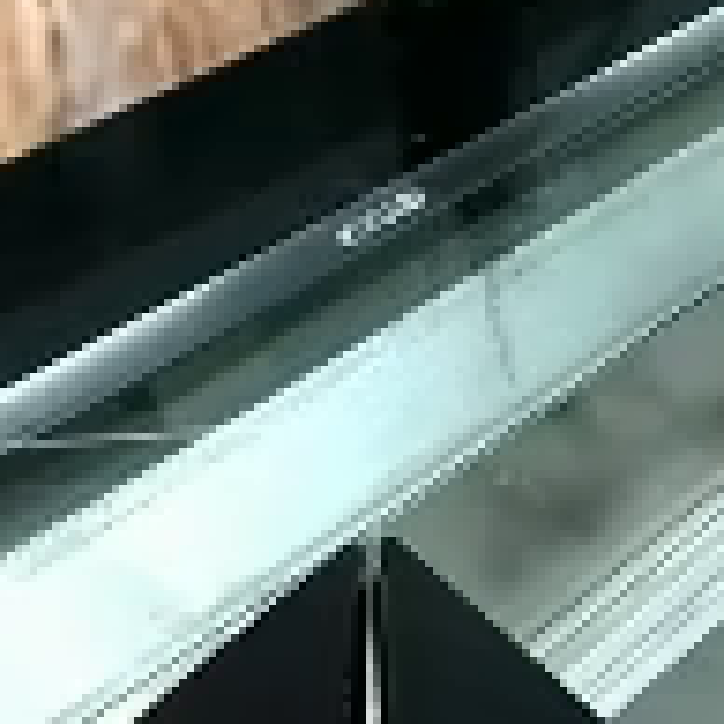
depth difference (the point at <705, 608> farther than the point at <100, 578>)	12.1 centimetres.
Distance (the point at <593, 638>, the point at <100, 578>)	15.4 centimetres.
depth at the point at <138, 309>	38.3 centimetres.
